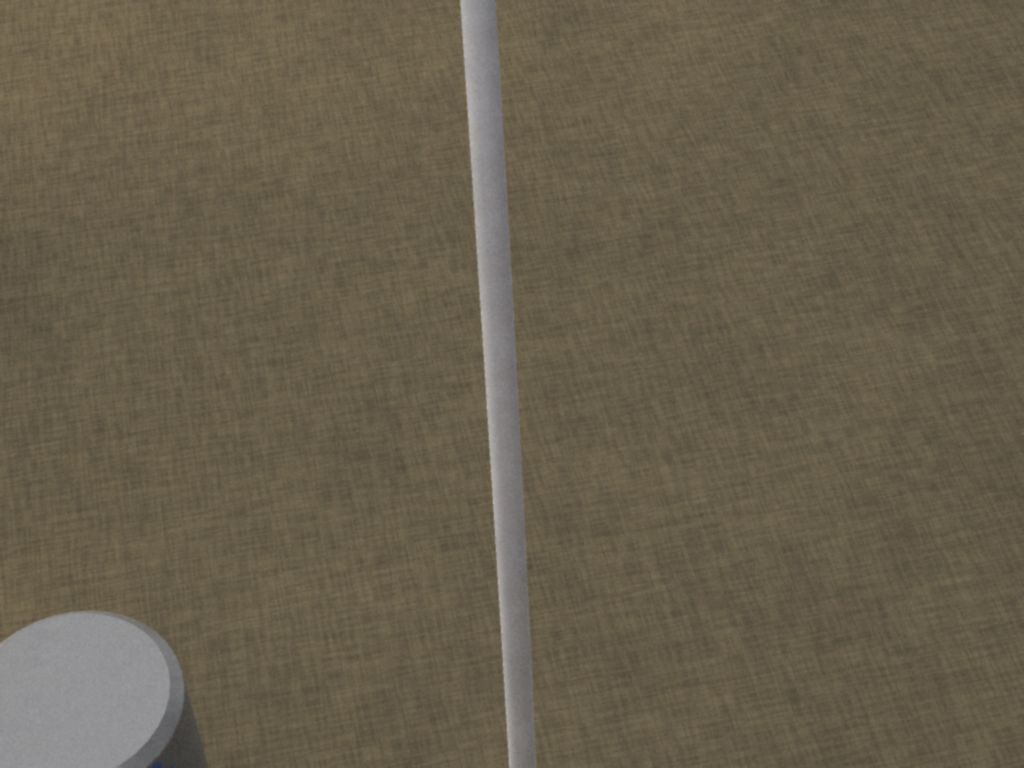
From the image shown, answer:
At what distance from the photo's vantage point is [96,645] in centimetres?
65.7

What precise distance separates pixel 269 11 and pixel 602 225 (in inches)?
9.69

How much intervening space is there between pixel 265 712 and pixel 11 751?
15.1 centimetres

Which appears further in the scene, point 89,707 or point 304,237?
point 304,237

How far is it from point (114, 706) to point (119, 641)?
1.01 inches

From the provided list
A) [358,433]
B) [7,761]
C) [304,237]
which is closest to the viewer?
[7,761]

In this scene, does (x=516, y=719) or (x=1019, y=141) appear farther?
(x=1019, y=141)

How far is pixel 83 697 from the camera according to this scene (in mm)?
643

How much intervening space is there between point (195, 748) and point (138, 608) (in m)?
0.147

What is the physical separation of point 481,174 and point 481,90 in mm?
19

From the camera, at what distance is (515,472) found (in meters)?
0.454

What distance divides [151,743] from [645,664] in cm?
22.2

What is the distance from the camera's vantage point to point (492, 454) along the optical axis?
452 mm

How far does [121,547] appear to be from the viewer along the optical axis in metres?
0.822

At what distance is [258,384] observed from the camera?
88.1 centimetres

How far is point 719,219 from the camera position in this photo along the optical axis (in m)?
0.944

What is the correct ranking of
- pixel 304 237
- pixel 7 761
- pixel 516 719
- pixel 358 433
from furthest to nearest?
1. pixel 304 237
2. pixel 358 433
3. pixel 7 761
4. pixel 516 719

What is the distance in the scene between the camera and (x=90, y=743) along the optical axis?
631mm

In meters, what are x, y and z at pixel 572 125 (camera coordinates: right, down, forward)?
(0.031, -0.131, 0.993)

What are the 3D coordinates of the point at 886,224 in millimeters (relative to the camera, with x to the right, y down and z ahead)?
(180, -76, 939)

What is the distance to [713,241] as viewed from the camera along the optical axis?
3.065ft

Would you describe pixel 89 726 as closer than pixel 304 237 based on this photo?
Yes

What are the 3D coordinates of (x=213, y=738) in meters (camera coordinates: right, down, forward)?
(-0.116, 0.137, 0.759)
